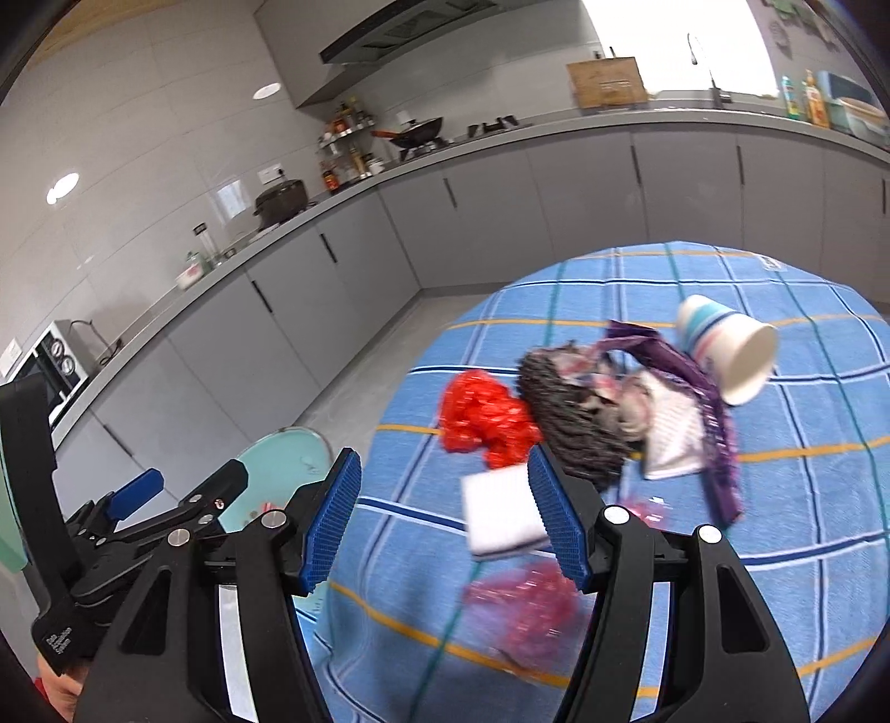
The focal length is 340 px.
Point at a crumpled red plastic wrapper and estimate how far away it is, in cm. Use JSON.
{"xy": [484, 417], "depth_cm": 24.7}
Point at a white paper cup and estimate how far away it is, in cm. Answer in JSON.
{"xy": [729, 350], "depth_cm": 18.0}
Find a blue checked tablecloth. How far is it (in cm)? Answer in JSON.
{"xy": [691, 500], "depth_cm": 16.5}
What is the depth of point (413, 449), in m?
0.284
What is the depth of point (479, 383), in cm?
26.1
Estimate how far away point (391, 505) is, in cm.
24.4
